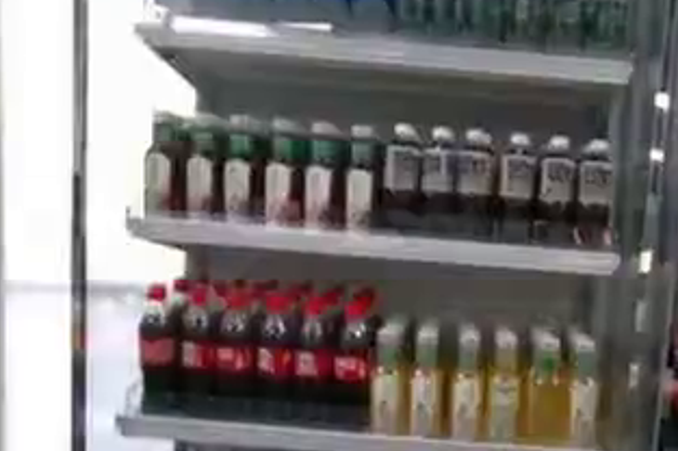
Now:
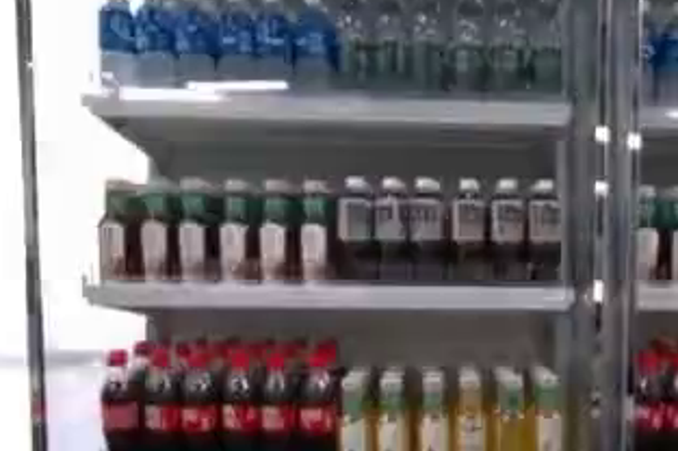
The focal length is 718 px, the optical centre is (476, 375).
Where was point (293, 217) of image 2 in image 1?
[339, 162]
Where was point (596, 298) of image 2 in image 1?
[642, 266]
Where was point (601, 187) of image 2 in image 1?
[656, 151]
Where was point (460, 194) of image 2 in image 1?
[510, 149]
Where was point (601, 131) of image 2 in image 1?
[661, 92]
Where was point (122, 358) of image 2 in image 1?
[161, 293]
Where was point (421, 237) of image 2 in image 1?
[468, 191]
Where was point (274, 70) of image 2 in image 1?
[329, 8]
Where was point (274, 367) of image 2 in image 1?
[310, 313]
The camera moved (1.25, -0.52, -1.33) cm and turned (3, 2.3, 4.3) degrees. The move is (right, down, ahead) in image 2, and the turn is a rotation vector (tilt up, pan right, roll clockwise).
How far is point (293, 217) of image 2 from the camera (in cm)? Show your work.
Match in image 1: (339, 162)
Lens distortion: small
Corrected for the turn = (339, 162) rotated by (-3, -2.3, -4.3) degrees = (297, 212)
Parallax in y = 212 − 217 = -5 px, too small to triangulate
Depth by eye ≈ 133.3 cm
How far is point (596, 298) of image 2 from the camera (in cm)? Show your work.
Match in image 1: (642, 266)
Lens distortion: small
Corrected for the turn = (642, 266) rotated by (-3, -2.3, -4.3) degrees = (604, 294)
Parallax in x = 604 − 596 = 8 px, too small to triangulate
Depth by eye ≈ 124.4 cm
